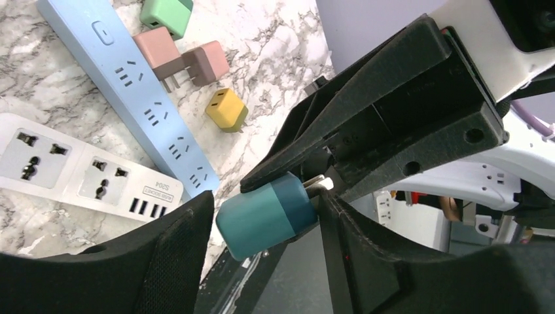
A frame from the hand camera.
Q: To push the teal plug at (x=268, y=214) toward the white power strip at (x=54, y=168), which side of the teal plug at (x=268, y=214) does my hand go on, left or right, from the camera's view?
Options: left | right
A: right
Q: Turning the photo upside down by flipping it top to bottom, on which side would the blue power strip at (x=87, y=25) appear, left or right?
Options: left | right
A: left
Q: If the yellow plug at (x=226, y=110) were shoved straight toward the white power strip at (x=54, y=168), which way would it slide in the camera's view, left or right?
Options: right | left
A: left
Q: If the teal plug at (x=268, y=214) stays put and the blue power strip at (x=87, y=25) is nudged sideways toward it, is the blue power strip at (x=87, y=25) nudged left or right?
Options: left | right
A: right
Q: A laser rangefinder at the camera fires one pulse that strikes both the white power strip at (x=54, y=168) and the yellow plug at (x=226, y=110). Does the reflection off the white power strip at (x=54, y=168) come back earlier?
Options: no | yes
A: yes
